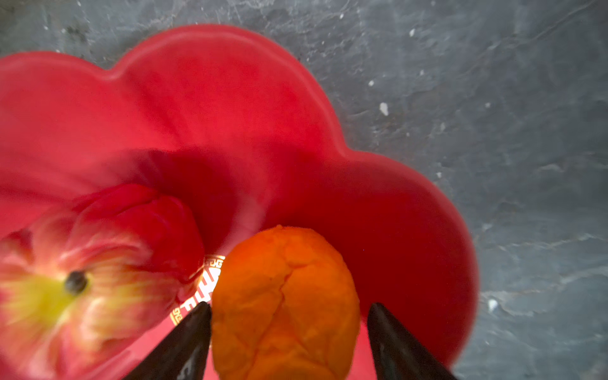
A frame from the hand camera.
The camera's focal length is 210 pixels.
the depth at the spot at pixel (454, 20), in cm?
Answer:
11.1 cm
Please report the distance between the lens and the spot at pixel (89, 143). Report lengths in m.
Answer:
0.102 m
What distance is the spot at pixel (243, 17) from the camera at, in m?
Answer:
0.118 m
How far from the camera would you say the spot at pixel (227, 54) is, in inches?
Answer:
2.9 in
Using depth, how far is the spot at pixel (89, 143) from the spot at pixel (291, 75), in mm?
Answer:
103 mm
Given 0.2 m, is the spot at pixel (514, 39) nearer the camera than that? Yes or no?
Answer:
Yes
